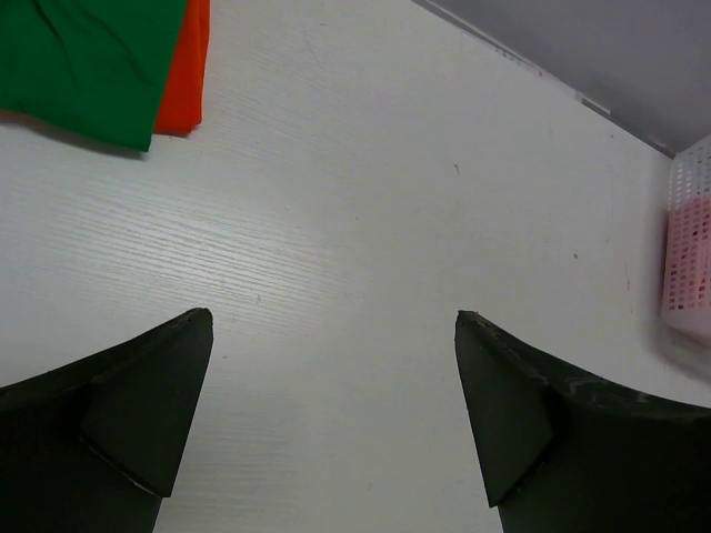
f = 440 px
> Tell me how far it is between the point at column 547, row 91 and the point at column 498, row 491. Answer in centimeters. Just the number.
57.5
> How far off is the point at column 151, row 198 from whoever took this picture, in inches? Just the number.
12.9
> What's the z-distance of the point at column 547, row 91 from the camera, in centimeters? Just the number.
55.6
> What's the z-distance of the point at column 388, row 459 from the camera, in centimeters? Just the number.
39.1
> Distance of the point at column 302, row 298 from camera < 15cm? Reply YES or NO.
NO.
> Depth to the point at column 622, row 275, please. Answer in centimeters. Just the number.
58.2
